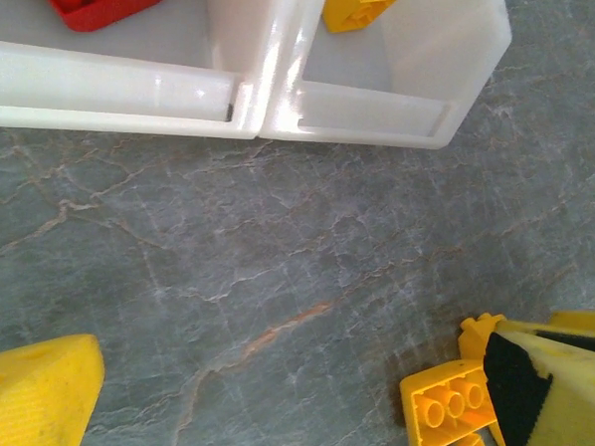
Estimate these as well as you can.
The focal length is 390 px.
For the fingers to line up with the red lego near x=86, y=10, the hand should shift 8.4 cm to the left.
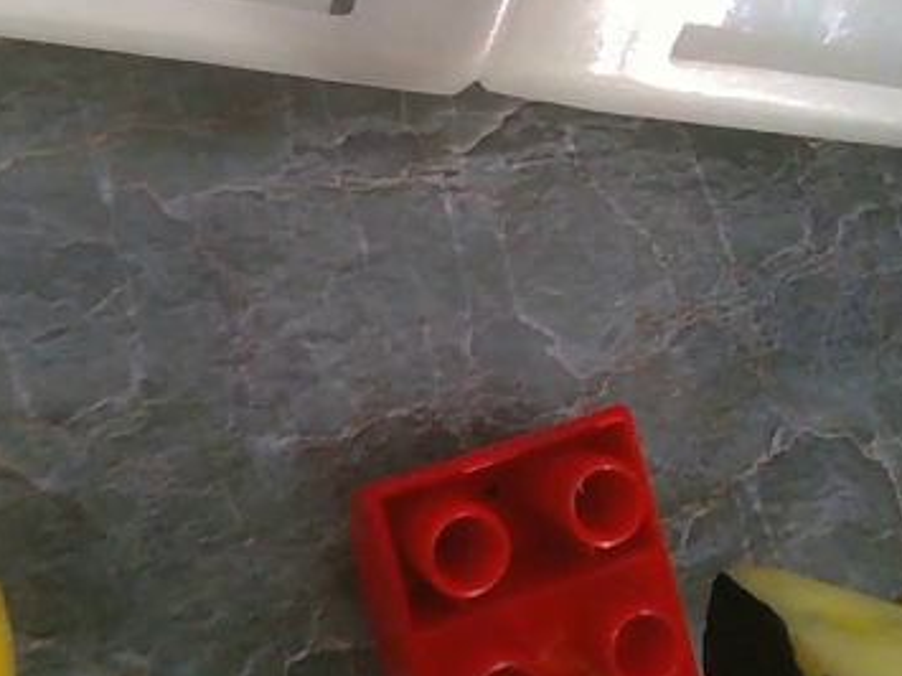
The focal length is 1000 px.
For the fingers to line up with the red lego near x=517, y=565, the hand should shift 1.8 cm to the right.
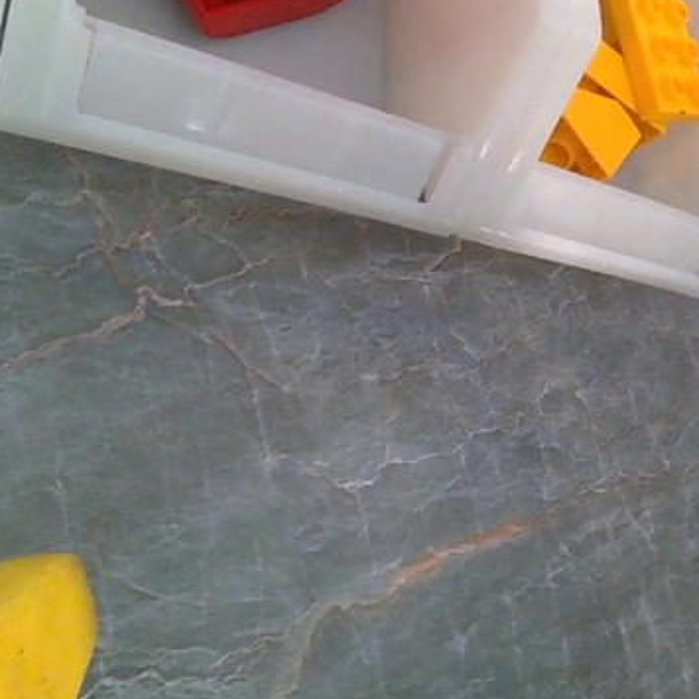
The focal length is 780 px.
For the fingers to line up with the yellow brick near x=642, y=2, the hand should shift 6.4 cm to the right.
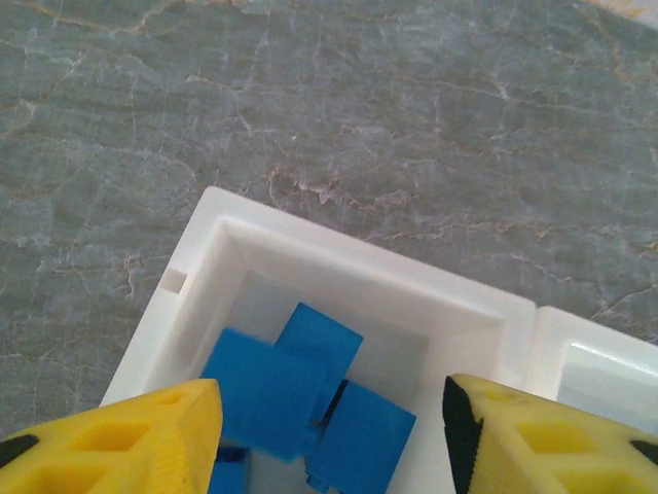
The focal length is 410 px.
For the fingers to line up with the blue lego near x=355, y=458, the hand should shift 1.0 cm to the right.
